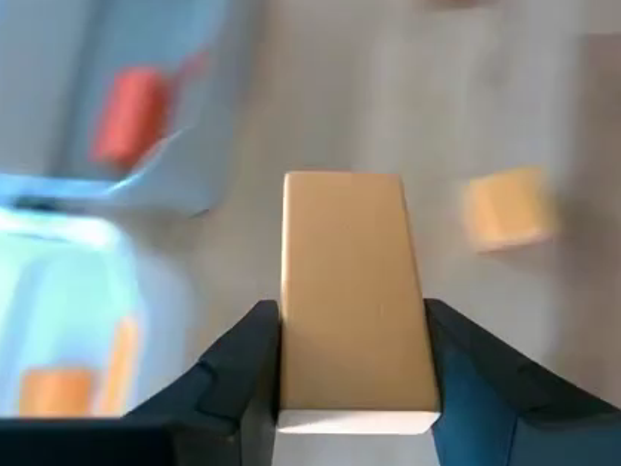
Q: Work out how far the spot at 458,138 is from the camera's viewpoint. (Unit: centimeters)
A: 25.9 centimeters
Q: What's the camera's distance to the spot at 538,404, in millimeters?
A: 63 millimeters
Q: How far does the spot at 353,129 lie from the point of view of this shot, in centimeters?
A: 27.9 centimeters
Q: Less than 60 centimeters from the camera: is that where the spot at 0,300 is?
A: yes
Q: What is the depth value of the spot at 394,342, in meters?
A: 0.091 meters
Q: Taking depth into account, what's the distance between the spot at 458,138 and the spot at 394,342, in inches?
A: 7.6 inches
